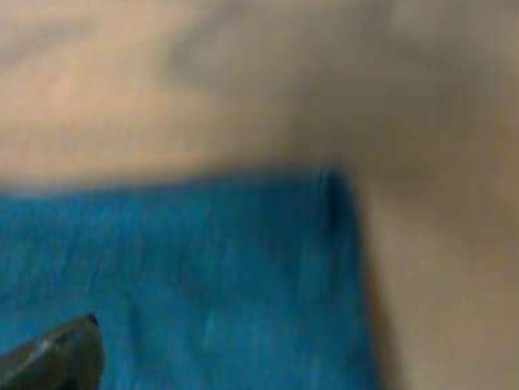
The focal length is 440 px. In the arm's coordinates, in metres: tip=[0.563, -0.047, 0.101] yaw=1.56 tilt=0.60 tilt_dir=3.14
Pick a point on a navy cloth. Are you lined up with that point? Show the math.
Navy cloth: at (209, 266)
Going straight down, the gripper lands at: (317, 306)
Gap right in the image ≈ -0.050 m
Gap up in the image ≈ 0.017 m
Image right, in the arm's axes = (cos(yaw), sin(yaw)) = (cos(1.56), sin(1.56)) = (0.011, 1.000)
Image up, in the arm's axes = (-sin(yaw), cos(yaw)) = (-1.000, 0.011)
Move = gap right · image right + gap up · image up = -0.050 · (0.011, 1.000) + 0.017 · (-1.000, 0.011) = (-0.018, -0.050) m
Goal = tip + move = (0.563, -0.047) + (-0.018, -0.050) = (0.545, -0.097) m
Length of the move = √((-0.018)² + (-0.050)²) = 0.053 m
Lined up (within 0.02 m)? 0.053 ≥ 0.02, so no
